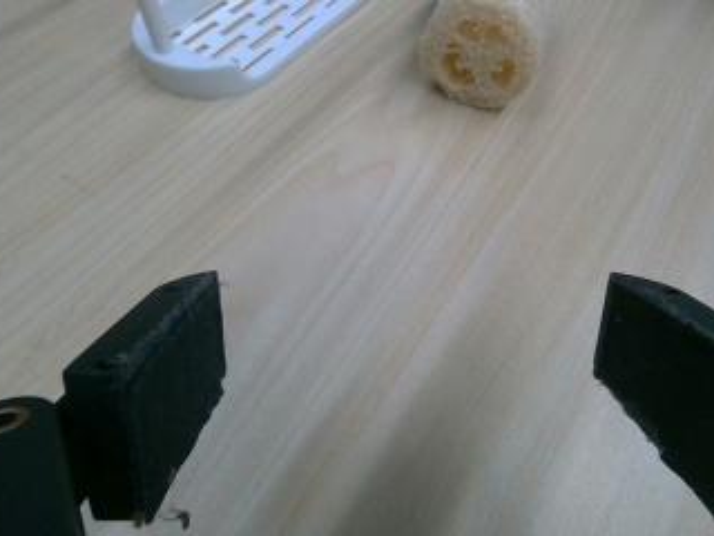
Query: Tell me how far into the scene the spot at (61,41) sits, measured from the camera. (Unit: mm)
Result: approx. 232 millimetres
Query: Where along the depth axis is the spot at (295,313), counting from the camera? (Unit: mm)
Result: approx. 158 millimetres
Query: Which is further into the scene, the spot at (547,327) or the spot at (309,514)?
Result: the spot at (547,327)
Query: The spot at (558,409) is how far from the camera? (Unit: mm)
Result: approx. 143 millimetres
Query: The spot at (639,244): less than 360 millimetres from camera? (yes/no)
Result: yes
